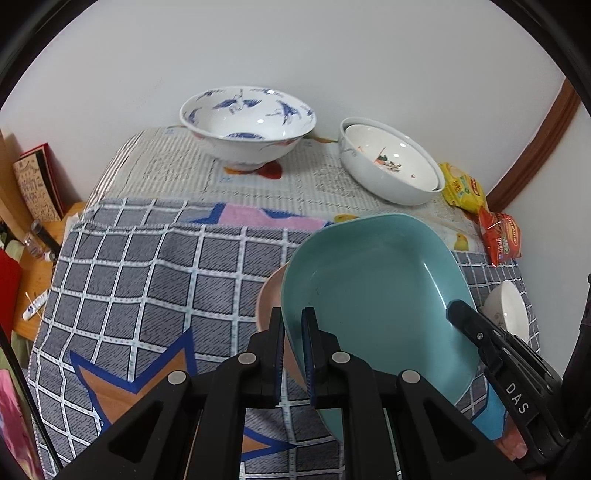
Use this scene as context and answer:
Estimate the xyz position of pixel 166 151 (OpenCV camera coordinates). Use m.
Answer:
(-0.197, -0.164, 0.289)

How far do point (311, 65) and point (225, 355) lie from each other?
41.9 centimetres

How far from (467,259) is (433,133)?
28.8 cm

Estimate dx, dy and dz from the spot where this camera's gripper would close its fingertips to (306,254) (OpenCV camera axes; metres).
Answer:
(0.009, -0.036, 0.004)

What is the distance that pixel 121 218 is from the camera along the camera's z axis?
0.700 feet

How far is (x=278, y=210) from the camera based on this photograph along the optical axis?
0.857 ft

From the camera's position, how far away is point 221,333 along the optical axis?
18.6 centimetres

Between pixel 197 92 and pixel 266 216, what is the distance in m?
0.275

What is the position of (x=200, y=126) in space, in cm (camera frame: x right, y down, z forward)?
(-13.3, -18.9, 26.9)

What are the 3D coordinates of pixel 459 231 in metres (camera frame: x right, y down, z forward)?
(0.328, -0.050, 0.356)

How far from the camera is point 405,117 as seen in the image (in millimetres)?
355

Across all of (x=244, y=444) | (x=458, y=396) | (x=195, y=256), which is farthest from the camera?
(x=195, y=256)

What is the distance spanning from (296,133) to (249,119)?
0.321 ft

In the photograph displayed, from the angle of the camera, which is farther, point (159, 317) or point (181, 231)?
point (181, 231)

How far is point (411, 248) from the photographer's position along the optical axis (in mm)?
163

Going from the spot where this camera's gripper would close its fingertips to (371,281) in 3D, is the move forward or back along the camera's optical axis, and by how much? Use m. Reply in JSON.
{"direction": "forward", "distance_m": 0.022}

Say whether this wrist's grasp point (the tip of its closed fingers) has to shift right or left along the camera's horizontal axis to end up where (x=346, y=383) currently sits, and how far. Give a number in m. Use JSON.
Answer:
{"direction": "right", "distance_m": 0.019}

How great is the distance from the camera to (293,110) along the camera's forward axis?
11.65 inches

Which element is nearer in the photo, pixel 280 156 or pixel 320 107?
pixel 280 156

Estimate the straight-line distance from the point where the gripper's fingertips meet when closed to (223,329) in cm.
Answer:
8.8

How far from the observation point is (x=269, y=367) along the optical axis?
0.076m

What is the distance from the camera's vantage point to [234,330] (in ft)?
0.625

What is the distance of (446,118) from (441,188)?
23.1cm

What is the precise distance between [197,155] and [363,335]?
0.322 meters

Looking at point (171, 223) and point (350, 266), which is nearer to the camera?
point (350, 266)

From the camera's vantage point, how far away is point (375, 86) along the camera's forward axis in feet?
0.999

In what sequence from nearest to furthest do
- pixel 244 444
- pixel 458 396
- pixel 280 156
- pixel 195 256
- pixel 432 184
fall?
pixel 458 396 < pixel 244 444 < pixel 195 256 < pixel 280 156 < pixel 432 184
